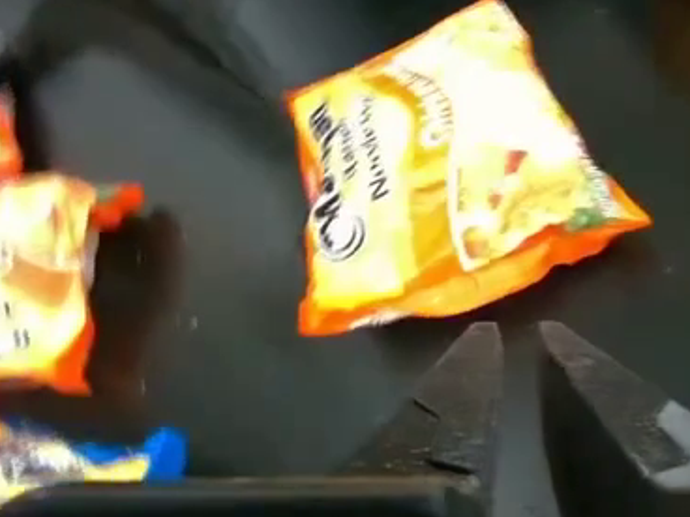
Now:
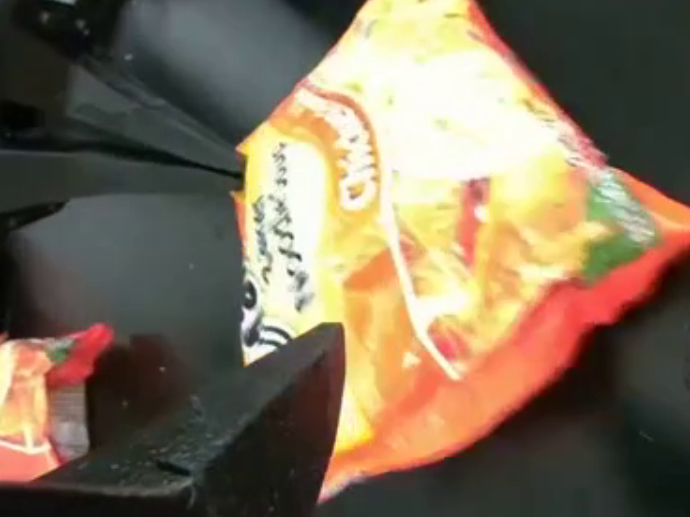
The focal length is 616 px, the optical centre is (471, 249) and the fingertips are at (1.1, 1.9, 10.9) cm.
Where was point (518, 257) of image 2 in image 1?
[531, 204]
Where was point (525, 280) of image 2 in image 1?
[532, 219]
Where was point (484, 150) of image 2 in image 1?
[527, 135]
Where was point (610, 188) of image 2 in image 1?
[597, 180]
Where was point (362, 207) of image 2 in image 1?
[439, 146]
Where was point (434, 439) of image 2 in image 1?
[438, 305]
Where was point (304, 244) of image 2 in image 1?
[386, 160]
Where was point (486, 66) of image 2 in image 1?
[536, 86]
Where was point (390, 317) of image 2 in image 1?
[438, 220]
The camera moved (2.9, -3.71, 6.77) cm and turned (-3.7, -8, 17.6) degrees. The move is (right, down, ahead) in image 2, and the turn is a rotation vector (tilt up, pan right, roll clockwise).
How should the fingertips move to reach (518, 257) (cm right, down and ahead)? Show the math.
Match in image 1: (531, 204)
Lens distortion: small
Corrected for the turn = (531, 204) rotated by (3.7, 8, -17.6) degrees = (596, 133)
Disparity in y = 133 - 257 = -124 px
Pixels from centre = 133 - 249 = -116 px
Depth = (focal length · move down - pixels from centre · move ahead) / disparity = (616 · (-3.71) - (-116) · 6.77) / (-124) = (-2285.36 - (-785.32)) / (-124) = -1500.04 / (-124) = 12.1 cm
Right of the camera = (x - centre x) · depth / focal length = (518 - 471) · 12.1 / 616 = 0.9 cm
Down from the camera = (y - centre y) · depth / focal length = (257 - 249) · 12.1 / 616 = 0.2 cm
From the fingertips = (right, down, depth) - fingertips = (0.9, 0.2, 12.1) - (1.1, 1.9, 10.9) = (-0.2, -1.7, 1.2) cm
If I closed now, would that point be between the fingertips? no
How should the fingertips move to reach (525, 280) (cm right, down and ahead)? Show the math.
Match in image 1: (532, 219)
Lens distortion: small
Corrected for the turn = (532, 219) rotated by (3.7, 8, -17.6) degrees = (601, 147)
Disparity in y = 147 - 280 = -133 px
Pixels from centre = 147 - 249 = -102 px
Depth = (focal length · move down - pixels from centre · move ahead) / disparity = (616 · (-3.71) - (-102) · 6.77) / (-133) = (-2285.36 - (-690.54)) / (-133) = -1594.82 / (-133) = 12.0 cm
Right of the camera = (x - centre x) · depth / focal length = (525 - 471) · 12.0 / 616 = 1.1 cm
Down from the camera = (y - centre y) · depth / focal length = (280 - 249) · 12.0 / 616 = 0.6 cm
From the fingertips = (right, down, depth) - fingertips = (1.1, 0.6, 12.0) - (1.1, 1.9, 10.9) = (0.0, -1.3, 1.1) cm
If I closed now, would that point be between the fingertips? maybe
